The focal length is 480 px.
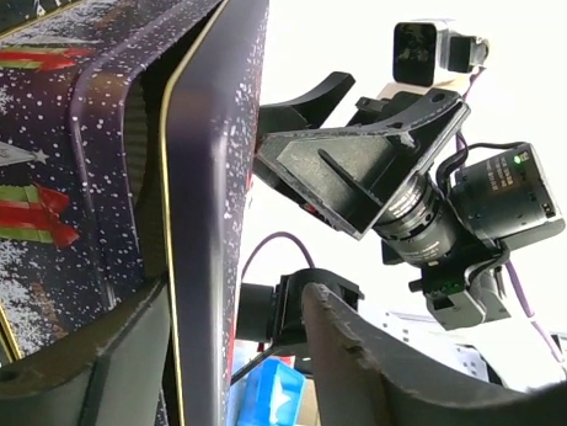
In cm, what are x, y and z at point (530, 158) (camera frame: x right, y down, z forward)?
(15.8, -3.5, 32.2)

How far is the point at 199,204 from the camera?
12.1 centimetres

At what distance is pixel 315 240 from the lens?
0.86 metres

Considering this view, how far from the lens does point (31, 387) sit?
0.06 metres

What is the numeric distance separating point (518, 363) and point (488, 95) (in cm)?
37.9

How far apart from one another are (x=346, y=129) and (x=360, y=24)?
0.45 m

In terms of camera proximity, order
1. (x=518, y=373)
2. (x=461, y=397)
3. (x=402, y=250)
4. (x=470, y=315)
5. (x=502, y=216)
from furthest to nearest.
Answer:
1. (x=518, y=373)
2. (x=470, y=315)
3. (x=402, y=250)
4. (x=502, y=216)
5. (x=461, y=397)

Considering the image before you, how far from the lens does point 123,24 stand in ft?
0.52

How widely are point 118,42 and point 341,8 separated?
565 mm

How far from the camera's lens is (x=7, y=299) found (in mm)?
148

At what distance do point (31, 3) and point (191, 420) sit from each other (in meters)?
0.16

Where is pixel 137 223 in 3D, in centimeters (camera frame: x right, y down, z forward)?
(-4.2, 0.3, 13.5)

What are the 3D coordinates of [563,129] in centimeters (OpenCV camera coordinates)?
(39.7, -11.7, 71.7)

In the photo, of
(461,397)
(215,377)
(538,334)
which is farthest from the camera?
(538,334)

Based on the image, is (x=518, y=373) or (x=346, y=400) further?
(x=518, y=373)

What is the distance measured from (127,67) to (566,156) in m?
0.77

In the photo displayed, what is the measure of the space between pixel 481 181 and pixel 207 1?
0.23 m

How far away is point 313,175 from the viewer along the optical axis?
10.05 inches

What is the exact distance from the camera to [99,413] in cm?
7.3

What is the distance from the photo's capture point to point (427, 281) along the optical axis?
0.40m

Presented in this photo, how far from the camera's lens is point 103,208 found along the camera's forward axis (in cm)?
12.4

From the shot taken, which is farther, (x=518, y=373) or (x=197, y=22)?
(x=518, y=373)

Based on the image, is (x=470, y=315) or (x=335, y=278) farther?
(x=335, y=278)
